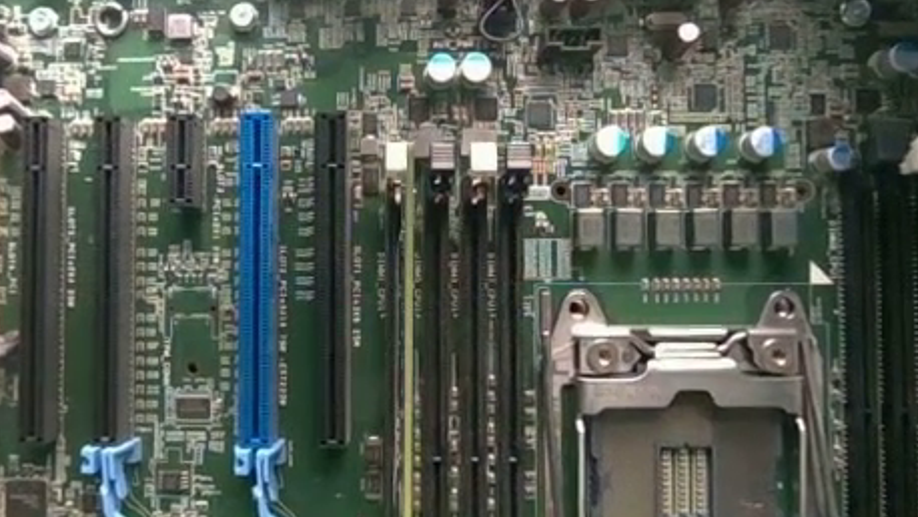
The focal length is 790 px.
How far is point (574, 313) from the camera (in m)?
0.22
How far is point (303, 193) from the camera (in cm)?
22.3
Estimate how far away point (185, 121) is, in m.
0.22
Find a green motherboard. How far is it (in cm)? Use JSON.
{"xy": [191, 359], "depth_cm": 22.2}
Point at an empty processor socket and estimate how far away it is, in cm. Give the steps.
Position in the image: (688, 481)
Edges: (576, 463), (824, 453)
Size in the image = √((824 - 576)² + (463 - 453)²) = 248 px
True size ≈ 6.8 cm
Depth = focal length × true size / size in the image = 790 × 6.8 / 248 = 21.7 cm
